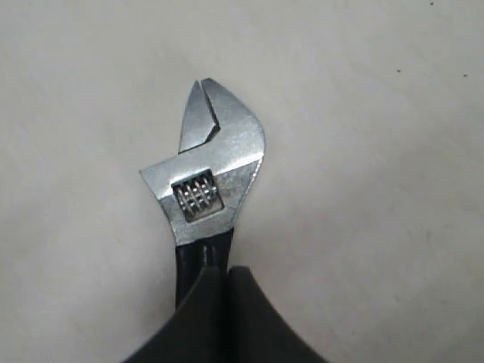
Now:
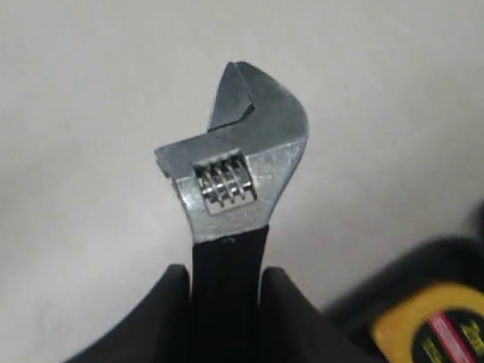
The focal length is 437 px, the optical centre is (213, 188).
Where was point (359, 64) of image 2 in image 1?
[482, 71]
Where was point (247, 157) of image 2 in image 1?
moved
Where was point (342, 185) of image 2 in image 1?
[473, 242]
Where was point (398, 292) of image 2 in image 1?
out of view
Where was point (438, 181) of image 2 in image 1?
out of view
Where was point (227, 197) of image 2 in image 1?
moved
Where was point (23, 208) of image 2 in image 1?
[18, 298]
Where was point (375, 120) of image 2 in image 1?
out of view
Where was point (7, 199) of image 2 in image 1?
out of view
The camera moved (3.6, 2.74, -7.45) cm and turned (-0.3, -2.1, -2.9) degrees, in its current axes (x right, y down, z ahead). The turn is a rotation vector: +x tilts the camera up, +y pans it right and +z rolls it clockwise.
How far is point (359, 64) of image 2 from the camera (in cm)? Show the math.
Match in image 1: (482, 71)
Lens distortion: small
Without the rotation = (482, 71) rotated by (0.3, 2.1, 2.9) degrees = (511, 80)
Parallax in x = 511 − 359 = 152 px
Pixels from centre = 511 − 213 = 298 px
Depth = (focal length × move right − pixels from centre × move ahead) / parallax = (437 × 3.6 − 298 × (-7.45)) / 152 = (1573.2 − (-2220.1)) / 152 = 3793.3 / 152 = 25.0 cm
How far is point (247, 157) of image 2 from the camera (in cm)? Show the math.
Match in image 1: it moved, so can't triangulate
Depth by eye ≈ 10.5 cm
